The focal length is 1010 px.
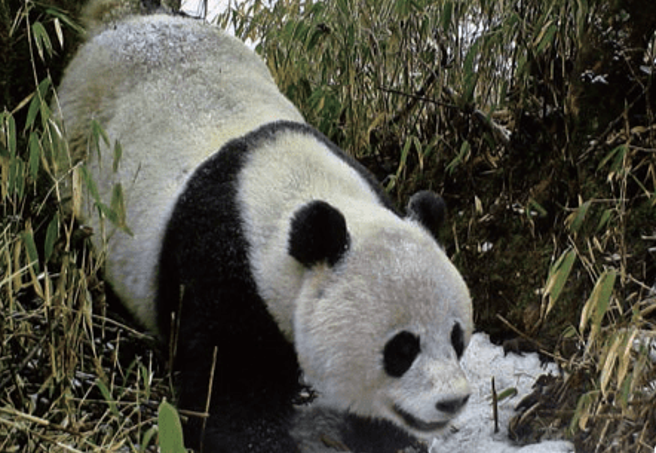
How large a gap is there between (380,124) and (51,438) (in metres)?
2.46

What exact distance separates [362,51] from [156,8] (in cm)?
94

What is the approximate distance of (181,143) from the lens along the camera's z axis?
11.1 ft

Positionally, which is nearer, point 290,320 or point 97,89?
point 290,320

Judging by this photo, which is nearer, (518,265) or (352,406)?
(352,406)

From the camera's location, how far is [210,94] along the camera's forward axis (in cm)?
352

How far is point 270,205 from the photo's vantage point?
3.07 meters

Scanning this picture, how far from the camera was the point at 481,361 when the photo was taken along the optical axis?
11.7ft

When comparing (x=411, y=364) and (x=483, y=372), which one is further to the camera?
(x=483, y=372)

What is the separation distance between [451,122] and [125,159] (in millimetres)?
1455

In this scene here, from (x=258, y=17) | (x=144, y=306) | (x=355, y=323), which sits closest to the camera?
(x=355, y=323)

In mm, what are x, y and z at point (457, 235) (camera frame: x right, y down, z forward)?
(521, 36, 4039)

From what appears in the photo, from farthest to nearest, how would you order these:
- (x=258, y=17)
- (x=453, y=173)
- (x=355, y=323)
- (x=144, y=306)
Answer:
(x=258, y=17) → (x=453, y=173) → (x=144, y=306) → (x=355, y=323)

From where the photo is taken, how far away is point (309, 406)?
361 centimetres

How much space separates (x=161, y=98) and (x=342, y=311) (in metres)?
1.16

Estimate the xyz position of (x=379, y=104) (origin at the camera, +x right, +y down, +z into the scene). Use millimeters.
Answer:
(225, -534, 4434)

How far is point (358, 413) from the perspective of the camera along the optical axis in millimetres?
3018

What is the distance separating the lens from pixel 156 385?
10.3 ft

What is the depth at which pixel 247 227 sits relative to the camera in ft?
9.96

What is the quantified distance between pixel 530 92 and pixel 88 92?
174 centimetres

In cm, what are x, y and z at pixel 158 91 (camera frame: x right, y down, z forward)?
(-60, -48, 357)

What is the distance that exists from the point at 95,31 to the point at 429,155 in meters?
1.46

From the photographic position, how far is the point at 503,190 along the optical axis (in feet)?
13.1
